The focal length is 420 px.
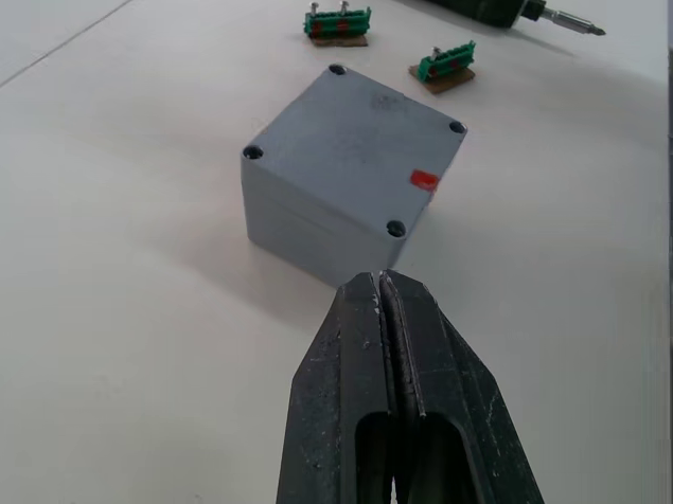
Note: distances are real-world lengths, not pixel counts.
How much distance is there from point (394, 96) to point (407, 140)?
1.12 inches

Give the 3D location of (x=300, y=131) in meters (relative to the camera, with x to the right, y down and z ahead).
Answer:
(-0.015, -0.049, 0.170)

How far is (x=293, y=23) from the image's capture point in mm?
307

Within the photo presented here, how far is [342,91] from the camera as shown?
0.19 m

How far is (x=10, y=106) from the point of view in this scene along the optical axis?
22.9cm

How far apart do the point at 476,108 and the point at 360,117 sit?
13.8 cm

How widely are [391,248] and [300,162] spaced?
0.05 metres

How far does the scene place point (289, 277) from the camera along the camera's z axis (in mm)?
195

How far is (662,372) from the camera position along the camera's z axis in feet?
0.64

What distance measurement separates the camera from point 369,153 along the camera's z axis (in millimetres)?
169

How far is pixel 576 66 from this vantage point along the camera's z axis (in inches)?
12.84

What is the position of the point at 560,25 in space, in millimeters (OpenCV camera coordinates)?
(193, -195, 355)

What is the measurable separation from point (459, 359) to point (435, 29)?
1.084ft

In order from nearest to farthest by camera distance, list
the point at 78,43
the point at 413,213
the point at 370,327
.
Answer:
the point at 370,327
the point at 413,213
the point at 78,43

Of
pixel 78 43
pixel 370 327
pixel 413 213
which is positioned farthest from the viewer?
pixel 78 43

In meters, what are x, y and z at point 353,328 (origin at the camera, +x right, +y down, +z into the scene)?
(0.003, 0.013, 0.071)

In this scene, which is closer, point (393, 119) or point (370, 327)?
point (370, 327)

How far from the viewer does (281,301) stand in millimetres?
188

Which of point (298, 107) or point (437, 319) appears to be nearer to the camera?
point (437, 319)

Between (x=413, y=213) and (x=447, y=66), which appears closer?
(x=413, y=213)

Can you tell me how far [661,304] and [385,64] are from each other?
22.6 centimetres

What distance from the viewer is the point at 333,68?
19.6 centimetres

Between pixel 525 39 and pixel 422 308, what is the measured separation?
0.35 m
